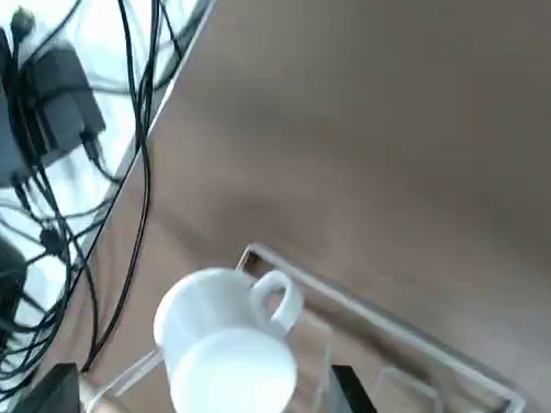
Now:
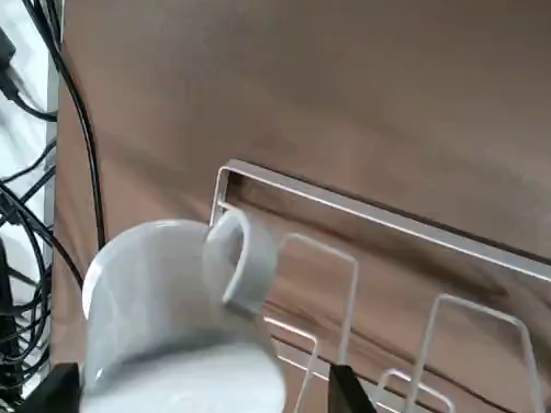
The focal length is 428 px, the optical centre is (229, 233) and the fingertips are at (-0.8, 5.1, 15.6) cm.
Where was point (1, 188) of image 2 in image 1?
[61, 223]
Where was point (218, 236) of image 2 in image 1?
[261, 287]
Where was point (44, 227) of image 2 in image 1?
[82, 264]
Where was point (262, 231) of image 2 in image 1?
[294, 289]
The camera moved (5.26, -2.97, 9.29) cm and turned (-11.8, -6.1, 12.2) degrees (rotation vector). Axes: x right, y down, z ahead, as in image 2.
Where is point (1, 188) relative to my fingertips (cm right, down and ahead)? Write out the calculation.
Same point in image 1: (61, 223)
Lens distortion: small
With the camera's turn undone = (61, 223) rotated by (11.8, 6.1, -12.2) degrees = (101, 167)
Parallax in x = 101 − 1 = 100 px
Pixels from centre = 101 − 229 = -128 px
Depth = (focal length × move right − pixels from centre × move ahead) ÷ parallax = (428 × 5.26 − (-128) × 9.29) ÷ 100 = (2251.28 − (-1189.12)) ÷ 100 = 3440.4 ÷ 100 = 34.4 cm
Right of the camera ≈ -18.5 cm
Down from the camera ≈ -3.7 cm
From the fingertips = (right, down, depth) − fingertips = (-18.5, -3.7, 34.4) − (-0.8, 5.1, 15.6) = (-17.7, -8.8, 18.8) cm
Between the fingers? no
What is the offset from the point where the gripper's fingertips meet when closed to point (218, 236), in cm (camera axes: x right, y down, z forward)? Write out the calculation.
Same point in image 1: (261, 287)
Lens distortion: small
With the camera's turn undone = (261, 287) rotated by (11.8, 6.1, -12.2) degrees = (308, 186)
Parallax in x = 308 − 218 = 90 px
Pixels from centre = 308 − 229 = 79 px
Depth = (focal length × move right − pixels from centre × move ahead) ÷ parallax = (428 × 5.26 − 79 × 9.29) ÷ 90 = (2251.28 − 733.91) ÷ 90 = 1517.37 ÷ 90 = 16.9 cm
Right of the camera = (x − centre x) × depth ÷ focal length = (218 − 229) × 16.9 ÷ 428 = -0.4 cm
Down from the camera = (y − centre y) × depth ÷ focal length = (236 − 233) × 16.9 ÷ 428 = 0.1 cm
From the fingertips = (right, down, depth) − fingertips = (-0.4, 0.1, 16.9) − (-0.8, 5.1, 15.6) = (0.4, -5.0, 1.3) cm
Between the fingers? no
